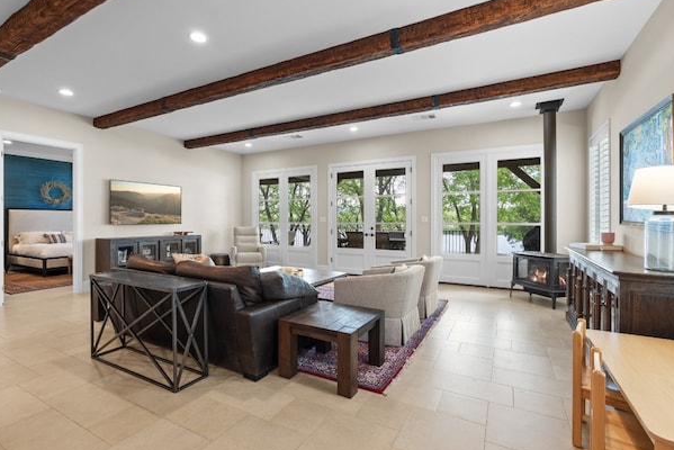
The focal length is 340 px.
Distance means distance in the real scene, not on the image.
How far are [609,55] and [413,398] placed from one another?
387 cm

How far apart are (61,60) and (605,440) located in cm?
527

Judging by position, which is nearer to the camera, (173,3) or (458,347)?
(173,3)

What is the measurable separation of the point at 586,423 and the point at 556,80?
347cm

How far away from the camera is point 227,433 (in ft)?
6.24

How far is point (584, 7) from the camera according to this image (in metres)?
2.72

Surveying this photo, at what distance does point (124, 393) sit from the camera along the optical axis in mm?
2321

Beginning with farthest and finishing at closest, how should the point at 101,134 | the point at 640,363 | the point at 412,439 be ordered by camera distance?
the point at 101,134
the point at 412,439
the point at 640,363

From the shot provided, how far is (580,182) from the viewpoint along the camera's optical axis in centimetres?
514

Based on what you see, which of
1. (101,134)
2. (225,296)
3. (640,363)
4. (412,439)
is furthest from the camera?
(101,134)

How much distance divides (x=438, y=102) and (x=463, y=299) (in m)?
2.82

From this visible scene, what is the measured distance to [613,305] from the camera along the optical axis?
2.23m

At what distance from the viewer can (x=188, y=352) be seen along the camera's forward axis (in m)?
2.64

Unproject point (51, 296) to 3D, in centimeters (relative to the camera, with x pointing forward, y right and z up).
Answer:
(516, -435, -109)

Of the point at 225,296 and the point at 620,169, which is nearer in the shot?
the point at 225,296

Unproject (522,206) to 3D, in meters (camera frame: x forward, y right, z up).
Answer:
(5.60, 3.04, 0.30)

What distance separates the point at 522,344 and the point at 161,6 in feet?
14.1

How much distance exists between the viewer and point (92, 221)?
18.7 feet

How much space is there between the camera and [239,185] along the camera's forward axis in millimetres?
8489

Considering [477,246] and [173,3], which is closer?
[173,3]

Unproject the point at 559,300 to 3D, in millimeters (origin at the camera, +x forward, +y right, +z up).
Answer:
(4972, 3247, -1109)

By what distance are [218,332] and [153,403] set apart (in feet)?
2.00

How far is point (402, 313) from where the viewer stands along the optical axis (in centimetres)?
317
